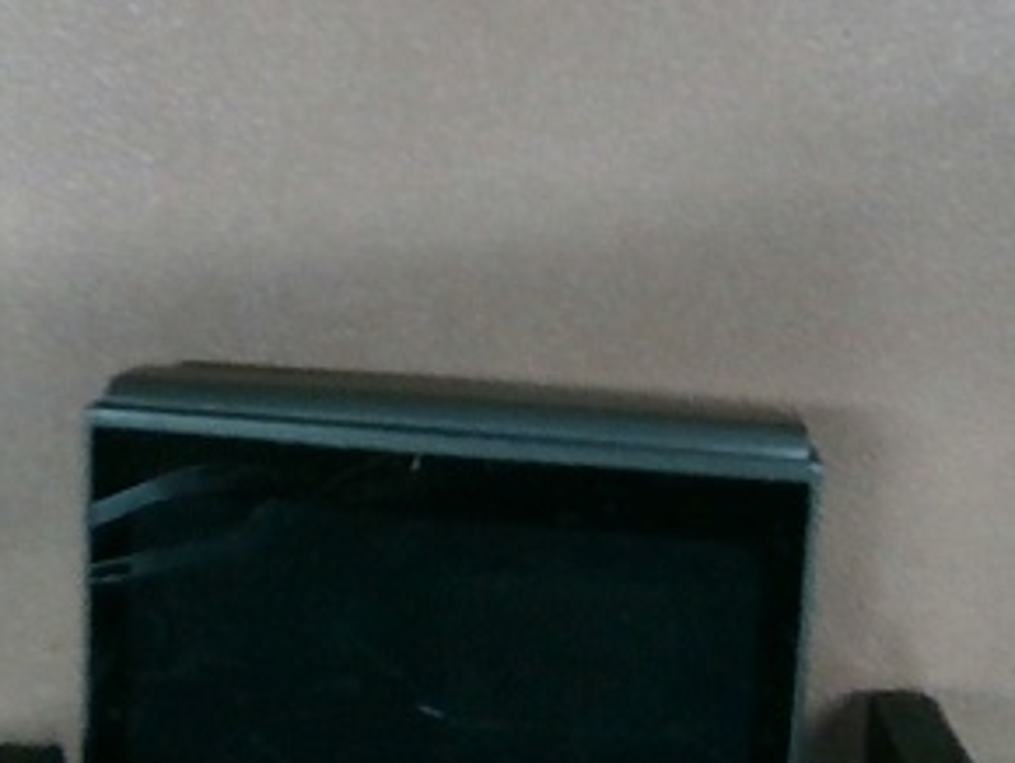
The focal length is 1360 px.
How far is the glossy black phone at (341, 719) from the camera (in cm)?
13.5
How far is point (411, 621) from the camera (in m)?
0.132
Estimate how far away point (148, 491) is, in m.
0.132
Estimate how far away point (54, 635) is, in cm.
15.1
